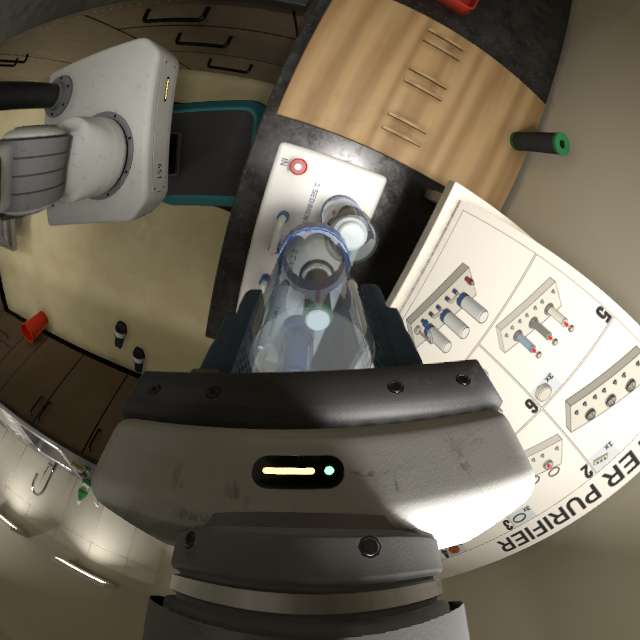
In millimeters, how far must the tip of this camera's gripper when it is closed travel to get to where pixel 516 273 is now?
183

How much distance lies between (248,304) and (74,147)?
39.6 cm

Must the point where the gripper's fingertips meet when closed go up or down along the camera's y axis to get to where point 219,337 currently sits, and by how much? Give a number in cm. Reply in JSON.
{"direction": "down", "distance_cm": 1.9}

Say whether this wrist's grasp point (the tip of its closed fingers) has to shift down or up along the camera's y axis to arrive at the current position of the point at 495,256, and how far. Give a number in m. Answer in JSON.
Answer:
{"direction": "up", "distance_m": 0.047}

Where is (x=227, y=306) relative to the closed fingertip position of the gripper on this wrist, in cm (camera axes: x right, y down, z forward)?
(-18.1, -1.6, 36.7)

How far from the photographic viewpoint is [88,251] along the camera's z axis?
127.0cm

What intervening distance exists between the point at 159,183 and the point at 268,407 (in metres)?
0.502

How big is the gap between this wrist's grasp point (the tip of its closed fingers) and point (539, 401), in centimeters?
21.1

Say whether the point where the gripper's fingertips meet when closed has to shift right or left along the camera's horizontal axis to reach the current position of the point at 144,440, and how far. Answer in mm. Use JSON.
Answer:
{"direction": "left", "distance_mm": 40}

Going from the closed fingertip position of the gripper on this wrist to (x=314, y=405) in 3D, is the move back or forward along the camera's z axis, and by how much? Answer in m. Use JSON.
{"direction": "back", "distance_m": 0.096}

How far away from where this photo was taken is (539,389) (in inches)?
7.00

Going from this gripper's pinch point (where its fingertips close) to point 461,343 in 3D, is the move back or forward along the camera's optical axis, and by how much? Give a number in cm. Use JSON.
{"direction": "forward", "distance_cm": 8.1}

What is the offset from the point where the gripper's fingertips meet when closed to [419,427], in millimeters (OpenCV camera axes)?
(28, 37, -105)

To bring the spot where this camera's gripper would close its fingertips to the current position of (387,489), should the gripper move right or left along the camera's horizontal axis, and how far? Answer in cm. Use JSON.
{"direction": "right", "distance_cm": 1.8}

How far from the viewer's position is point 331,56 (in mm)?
282

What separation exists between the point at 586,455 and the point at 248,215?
54.5cm

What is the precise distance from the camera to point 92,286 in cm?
140.0

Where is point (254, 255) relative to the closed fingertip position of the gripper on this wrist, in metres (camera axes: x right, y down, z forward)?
(-0.101, -0.093, 0.265)

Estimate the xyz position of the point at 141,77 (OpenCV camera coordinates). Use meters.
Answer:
(-0.285, -0.388, 0.248)

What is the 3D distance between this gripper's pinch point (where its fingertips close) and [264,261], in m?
0.296
